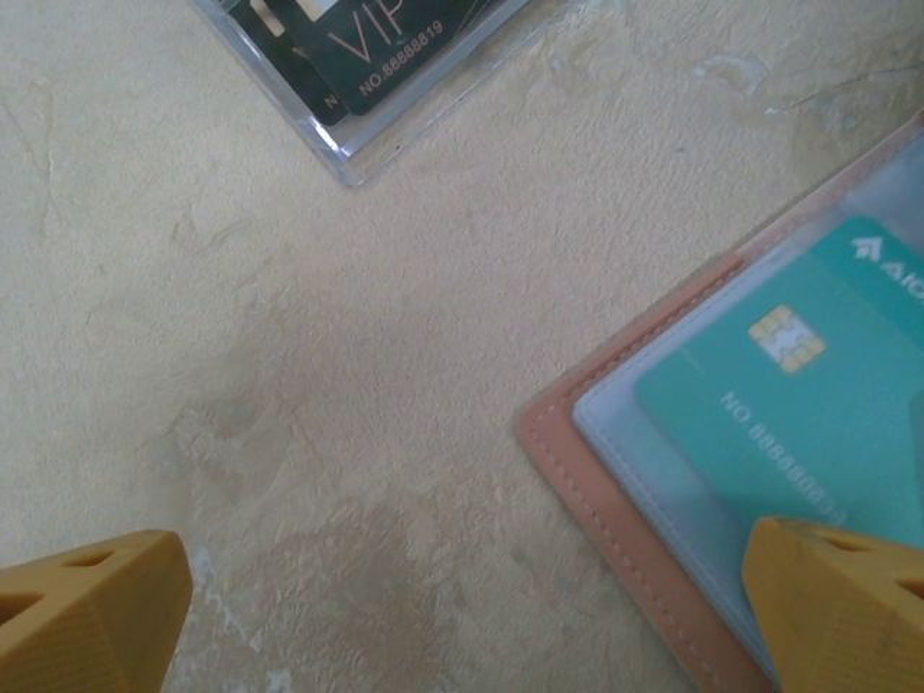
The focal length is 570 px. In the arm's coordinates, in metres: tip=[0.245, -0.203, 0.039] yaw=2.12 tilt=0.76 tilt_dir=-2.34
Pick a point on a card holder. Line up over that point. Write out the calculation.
Card holder: pixel (635, 549)
Going straight down, the gripper lands at: (488, 539)
Gap right in the image ≈ 0.029 m
Gap up in the image ≈ -0.002 m
Image right, in the arm's axes = (cos(yaw), sin(yaw)) = (cos(2.12), sin(2.12)) = (-0.522, 0.853)
Image up, in the arm's axes = (-sin(yaw), cos(yaw)) = (-0.853, -0.522)
Move = gap right × image right + gap up × image up = 0.029 × (-0.522, 0.853) + (-0.002) × (-0.853, -0.522) = (-0.013, 0.026) m
New position = tip + move = (0.245, -0.203) + (-0.013, 0.026) = (0.232, -0.177) m
Distance to move = √((-0.013)² + 0.026²) = 0.029 m
Lined up already (within 0.02 m)? 0.029 ≥ 0.02, so no
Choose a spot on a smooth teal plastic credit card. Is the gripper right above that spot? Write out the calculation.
Smooth teal plastic credit card: pixel (809, 419)
Going straight down, the gripper lands at: (488, 539)
Gap right in the image ≈ 0.061 m
Gap up in the image ≈ 0.023 m
Image right, in the arm's axes = (cos(yaw), sin(yaw)) = (cos(2.12), sin(2.12)) = (-0.522, 0.853)
Image up, in the arm's axes = (-sin(yaw), cos(yaw)) = (-0.853, -0.522)
Move = gap right × image right + gap up × image up = 0.061 × (-0.522, 0.853) + 0.023 × (-0.853, -0.522) = (-0.051, 0.040) m
New position = tip + move = (0.245, -0.203) + (-0.051, 0.040) = (0.194, -0.163) m
Distance to move = √((-0.051)² + 0.040²) = 0.065 m
Lined up (within 0.02 m)? 0.065 ≥ 0.02, so no
